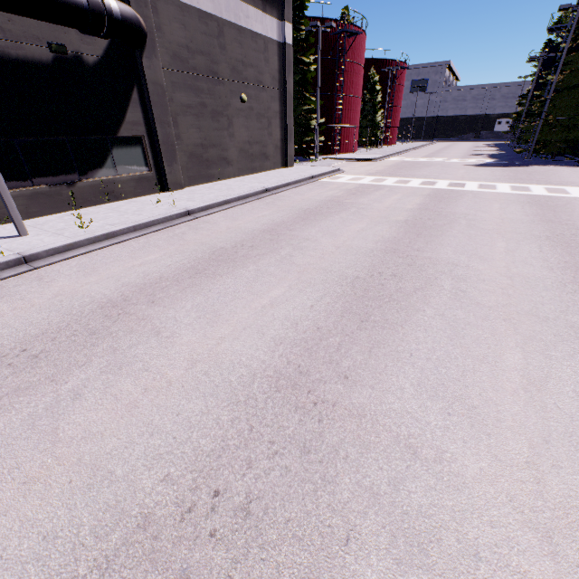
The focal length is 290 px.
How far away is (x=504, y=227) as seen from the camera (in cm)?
886

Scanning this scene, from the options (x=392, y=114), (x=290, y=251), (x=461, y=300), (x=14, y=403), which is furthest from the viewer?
(x=392, y=114)

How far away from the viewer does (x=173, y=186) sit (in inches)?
551

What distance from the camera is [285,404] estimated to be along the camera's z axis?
3275mm

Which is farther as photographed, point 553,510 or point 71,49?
point 71,49

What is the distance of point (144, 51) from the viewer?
11484 millimetres

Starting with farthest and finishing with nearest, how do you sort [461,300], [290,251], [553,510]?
[290,251]
[461,300]
[553,510]

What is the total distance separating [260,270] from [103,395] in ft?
12.5

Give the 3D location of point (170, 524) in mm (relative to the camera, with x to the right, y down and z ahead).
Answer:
(-943, 1861, 2295)

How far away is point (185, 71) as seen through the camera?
529 inches

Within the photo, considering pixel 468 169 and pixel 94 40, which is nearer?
pixel 94 40

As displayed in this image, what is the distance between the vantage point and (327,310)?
4969mm

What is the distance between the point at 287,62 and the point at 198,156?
1014 centimetres

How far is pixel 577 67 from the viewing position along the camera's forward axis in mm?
22250

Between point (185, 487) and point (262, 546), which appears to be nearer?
point (262, 546)

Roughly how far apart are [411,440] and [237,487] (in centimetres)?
171

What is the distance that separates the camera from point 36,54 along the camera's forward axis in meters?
9.05

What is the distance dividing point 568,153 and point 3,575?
3608 cm

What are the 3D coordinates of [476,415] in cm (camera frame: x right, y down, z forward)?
(200, 135, 310)

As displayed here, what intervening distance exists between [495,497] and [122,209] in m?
12.6

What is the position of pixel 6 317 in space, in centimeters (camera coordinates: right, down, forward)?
(-488, 48, 499)

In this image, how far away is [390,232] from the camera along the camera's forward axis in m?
8.62

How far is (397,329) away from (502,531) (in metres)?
2.56
